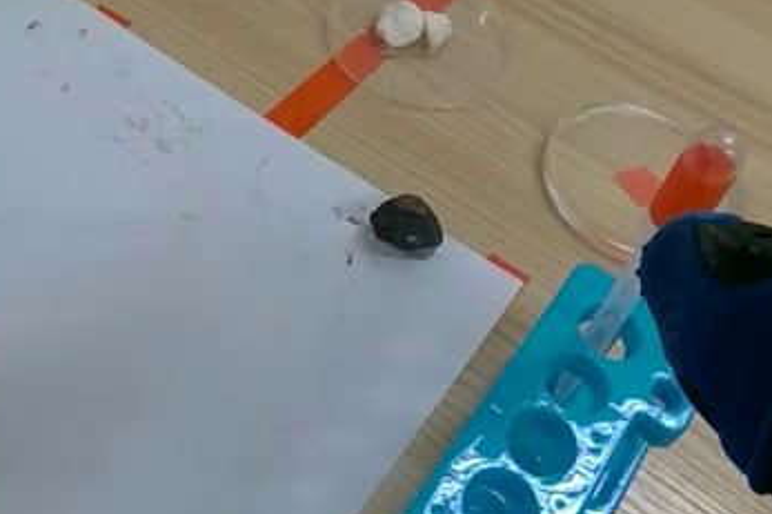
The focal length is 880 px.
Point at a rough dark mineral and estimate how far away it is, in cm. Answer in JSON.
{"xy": [403, 223], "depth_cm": 34.3}
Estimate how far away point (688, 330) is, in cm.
10.4
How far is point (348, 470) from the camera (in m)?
0.30
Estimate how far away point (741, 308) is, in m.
0.09
